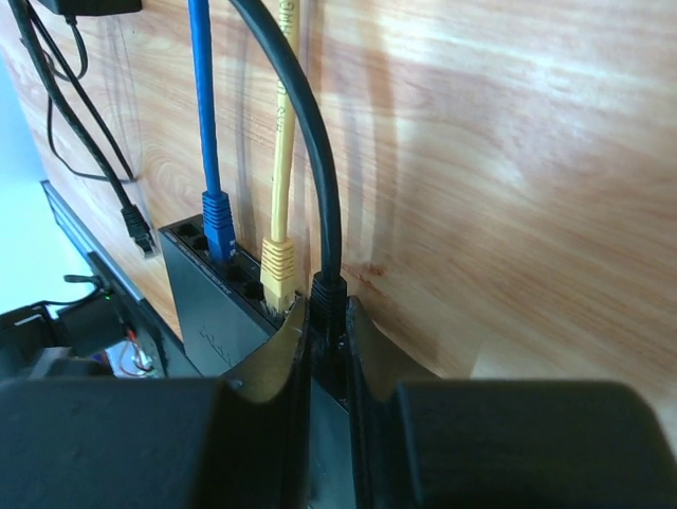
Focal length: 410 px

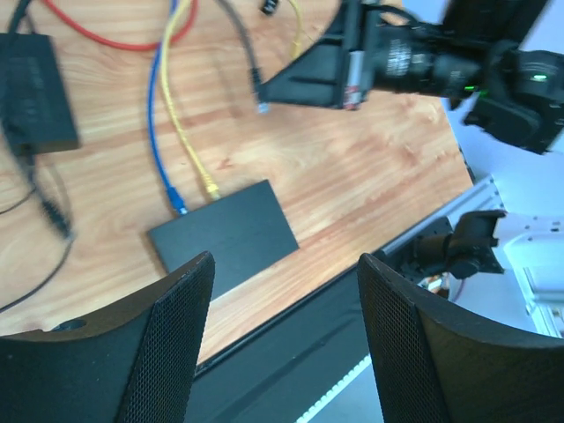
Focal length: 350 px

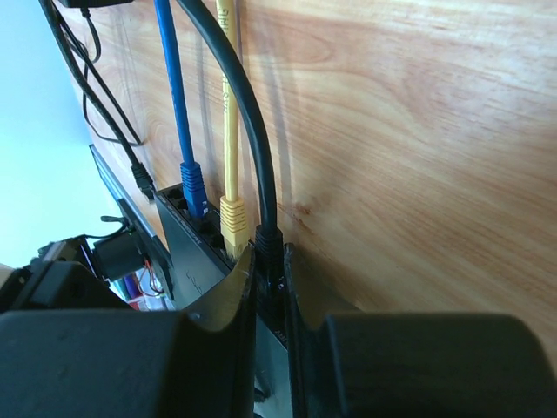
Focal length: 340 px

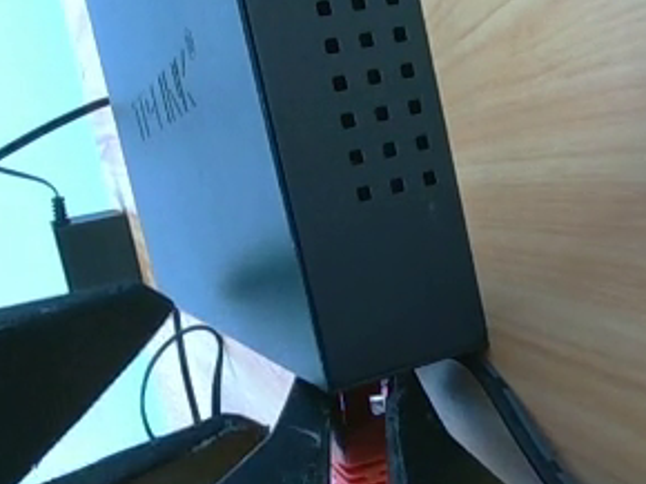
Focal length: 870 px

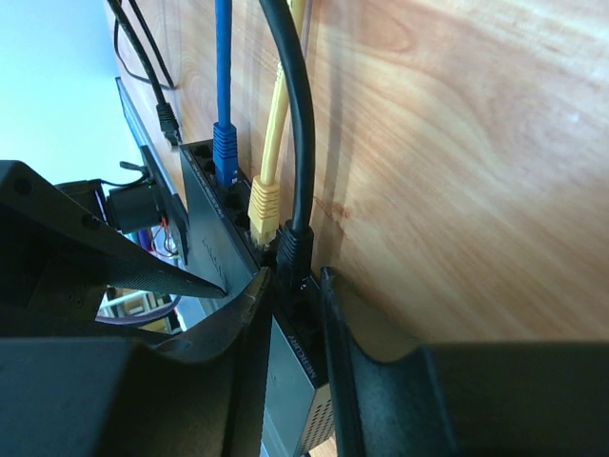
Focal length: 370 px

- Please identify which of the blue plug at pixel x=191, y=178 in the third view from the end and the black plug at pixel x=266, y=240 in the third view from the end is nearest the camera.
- The black plug.
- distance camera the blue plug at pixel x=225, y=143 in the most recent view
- Roughly 0.180 m.
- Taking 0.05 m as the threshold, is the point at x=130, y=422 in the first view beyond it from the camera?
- No.
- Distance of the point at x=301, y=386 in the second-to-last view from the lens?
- Roughly 0.131 m.
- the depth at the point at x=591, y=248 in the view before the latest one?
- Roughly 0.095 m.
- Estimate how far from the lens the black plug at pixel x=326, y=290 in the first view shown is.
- Roughly 0.132 m.
